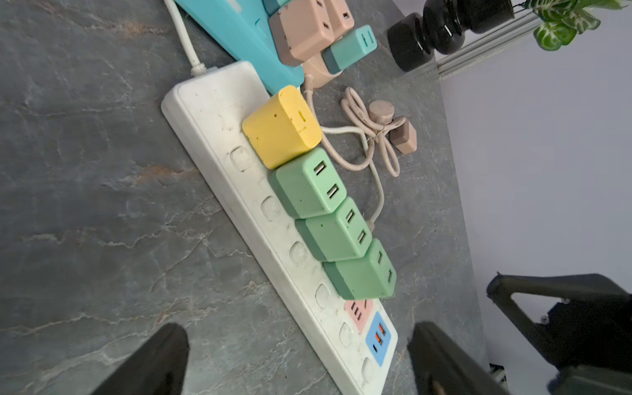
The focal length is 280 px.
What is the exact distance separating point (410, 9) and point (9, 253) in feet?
2.499

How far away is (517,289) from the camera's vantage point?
211 millimetres

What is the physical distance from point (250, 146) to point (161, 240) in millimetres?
87

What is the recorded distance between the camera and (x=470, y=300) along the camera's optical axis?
1.917ft

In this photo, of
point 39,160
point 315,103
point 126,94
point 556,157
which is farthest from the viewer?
point 556,157

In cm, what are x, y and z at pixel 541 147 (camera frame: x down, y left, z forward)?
(-10.1, -47.8, 63.1)

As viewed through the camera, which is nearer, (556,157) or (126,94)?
(126,94)

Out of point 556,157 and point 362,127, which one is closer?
point 362,127

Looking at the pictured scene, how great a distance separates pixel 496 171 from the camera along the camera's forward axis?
67.0 centimetres

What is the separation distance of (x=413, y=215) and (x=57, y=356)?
0.437 m

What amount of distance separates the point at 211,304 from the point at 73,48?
0.178 meters

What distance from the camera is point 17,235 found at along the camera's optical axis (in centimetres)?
12.7

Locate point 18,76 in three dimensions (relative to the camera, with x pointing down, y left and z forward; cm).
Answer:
(-6.1, 16.0, 13.3)

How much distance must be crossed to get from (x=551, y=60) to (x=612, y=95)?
0.128 m

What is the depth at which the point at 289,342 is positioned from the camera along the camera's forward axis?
23.9 centimetres

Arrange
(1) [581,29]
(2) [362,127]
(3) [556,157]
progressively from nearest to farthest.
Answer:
(2) [362,127] < (1) [581,29] < (3) [556,157]

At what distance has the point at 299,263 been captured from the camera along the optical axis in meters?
0.221

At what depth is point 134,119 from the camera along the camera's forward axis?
0.174 m

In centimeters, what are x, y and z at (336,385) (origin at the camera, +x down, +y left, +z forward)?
(16.2, -1.7, 27.0)

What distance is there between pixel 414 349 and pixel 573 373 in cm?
9.7

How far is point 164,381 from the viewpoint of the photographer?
0.282 ft

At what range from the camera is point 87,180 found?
15.0cm
